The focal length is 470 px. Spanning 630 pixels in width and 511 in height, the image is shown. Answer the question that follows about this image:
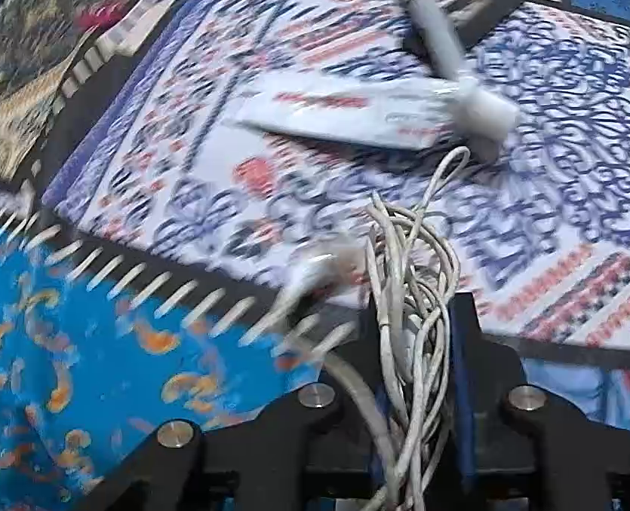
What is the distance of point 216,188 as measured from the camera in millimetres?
149

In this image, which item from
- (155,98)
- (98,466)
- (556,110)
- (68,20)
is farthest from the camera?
(68,20)

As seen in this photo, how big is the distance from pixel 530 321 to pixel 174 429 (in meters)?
0.096

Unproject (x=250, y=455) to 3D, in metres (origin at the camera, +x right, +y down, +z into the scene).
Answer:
(-0.012, 0.034, 0.074)

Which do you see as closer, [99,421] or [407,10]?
[99,421]

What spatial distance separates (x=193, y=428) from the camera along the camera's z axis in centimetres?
7.8

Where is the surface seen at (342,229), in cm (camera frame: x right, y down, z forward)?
(0.8, -0.8, 13.8)

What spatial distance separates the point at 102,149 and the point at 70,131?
2.4cm

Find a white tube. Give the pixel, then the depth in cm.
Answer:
(348, 114), 14.4 cm

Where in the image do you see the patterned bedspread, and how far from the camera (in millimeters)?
(612, 189), 131 millimeters

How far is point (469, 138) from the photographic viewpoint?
0.131 m

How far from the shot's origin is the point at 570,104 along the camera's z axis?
5.81 inches

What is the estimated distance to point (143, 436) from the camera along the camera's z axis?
120 mm

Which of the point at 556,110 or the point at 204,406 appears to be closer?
the point at 204,406

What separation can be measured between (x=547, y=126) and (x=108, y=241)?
0.158m

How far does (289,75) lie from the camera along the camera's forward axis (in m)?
0.161

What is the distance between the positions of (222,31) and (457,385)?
0.172 meters

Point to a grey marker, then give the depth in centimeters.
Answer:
(446, 53), 15.1 centimeters

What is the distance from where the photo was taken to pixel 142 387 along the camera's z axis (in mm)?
126

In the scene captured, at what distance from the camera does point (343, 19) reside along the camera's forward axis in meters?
0.178
